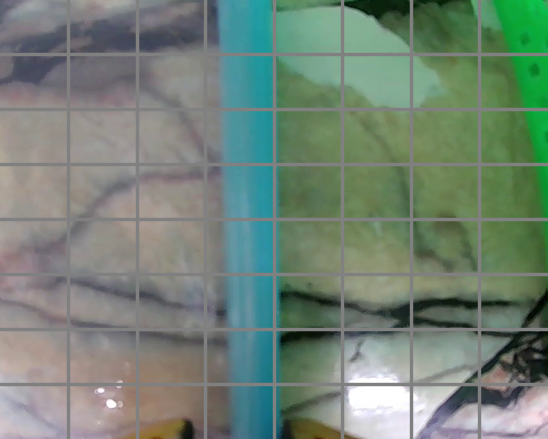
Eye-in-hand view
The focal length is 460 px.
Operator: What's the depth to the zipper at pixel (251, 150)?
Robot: 97 millimeters
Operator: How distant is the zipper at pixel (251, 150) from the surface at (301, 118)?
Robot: 13 millimeters
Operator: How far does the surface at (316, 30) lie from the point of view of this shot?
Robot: 97 millimeters
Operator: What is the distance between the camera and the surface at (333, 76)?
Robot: 98 millimeters
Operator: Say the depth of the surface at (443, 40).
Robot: 100 millimeters
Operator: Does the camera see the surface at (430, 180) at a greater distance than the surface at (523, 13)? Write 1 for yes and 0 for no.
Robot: 1
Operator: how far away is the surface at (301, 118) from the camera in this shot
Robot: 98 millimeters
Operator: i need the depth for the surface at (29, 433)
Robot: 97 millimeters
